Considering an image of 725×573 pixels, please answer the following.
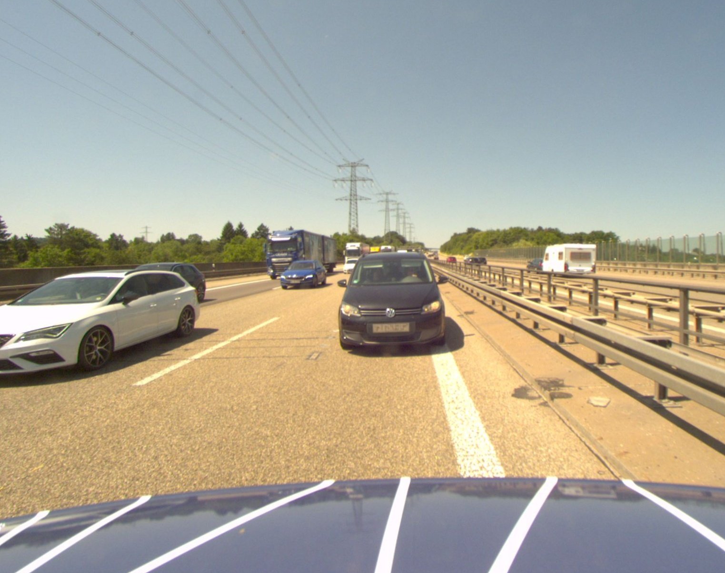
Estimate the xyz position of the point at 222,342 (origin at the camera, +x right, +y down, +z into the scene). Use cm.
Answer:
(-280, 112, 925)

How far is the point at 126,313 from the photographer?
7517 millimetres

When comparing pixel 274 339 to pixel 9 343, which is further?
pixel 274 339

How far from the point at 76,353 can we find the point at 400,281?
576cm

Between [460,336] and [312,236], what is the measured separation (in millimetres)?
31161

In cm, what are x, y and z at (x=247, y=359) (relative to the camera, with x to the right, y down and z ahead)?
(-189, 120, 762)

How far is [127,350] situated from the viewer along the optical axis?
750cm

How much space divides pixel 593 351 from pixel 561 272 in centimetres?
2883

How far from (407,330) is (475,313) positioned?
5485 millimetres

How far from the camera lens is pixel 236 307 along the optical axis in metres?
16.0

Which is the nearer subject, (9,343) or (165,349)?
(9,343)

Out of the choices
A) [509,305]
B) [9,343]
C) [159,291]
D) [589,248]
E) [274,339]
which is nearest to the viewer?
[9,343]

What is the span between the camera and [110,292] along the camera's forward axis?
798cm

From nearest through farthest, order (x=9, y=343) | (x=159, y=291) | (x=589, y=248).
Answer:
(x=9, y=343) < (x=159, y=291) < (x=589, y=248)

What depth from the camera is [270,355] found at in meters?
7.85

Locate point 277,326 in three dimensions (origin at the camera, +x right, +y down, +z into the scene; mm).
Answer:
(-2071, 961, 11156)

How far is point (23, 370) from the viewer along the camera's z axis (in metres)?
5.99

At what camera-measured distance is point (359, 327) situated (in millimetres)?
6577

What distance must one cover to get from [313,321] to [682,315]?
8.25 metres

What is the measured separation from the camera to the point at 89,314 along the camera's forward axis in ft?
22.6

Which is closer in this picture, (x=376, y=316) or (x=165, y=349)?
(x=376, y=316)

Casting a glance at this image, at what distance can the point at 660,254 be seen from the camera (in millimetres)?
38124

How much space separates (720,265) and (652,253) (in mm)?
9876
